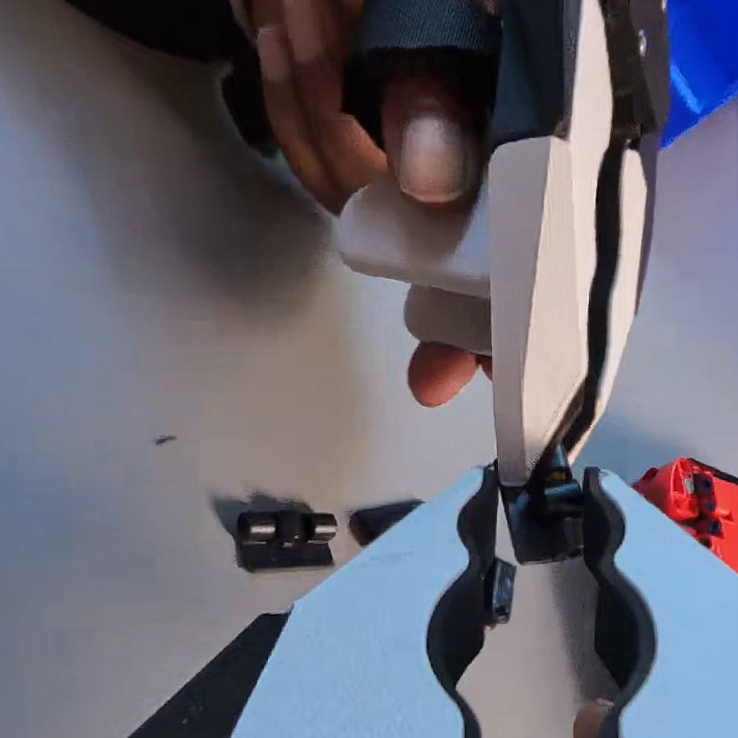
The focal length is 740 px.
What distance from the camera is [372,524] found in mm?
210

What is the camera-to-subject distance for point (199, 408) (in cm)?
20.8

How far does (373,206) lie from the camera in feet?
0.596

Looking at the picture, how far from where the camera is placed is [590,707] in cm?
21.0

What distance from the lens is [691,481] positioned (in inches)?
9.50

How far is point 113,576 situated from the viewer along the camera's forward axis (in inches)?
6.87

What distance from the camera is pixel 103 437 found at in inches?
7.54

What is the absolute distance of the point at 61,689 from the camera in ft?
0.515

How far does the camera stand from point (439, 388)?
21.4 centimetres
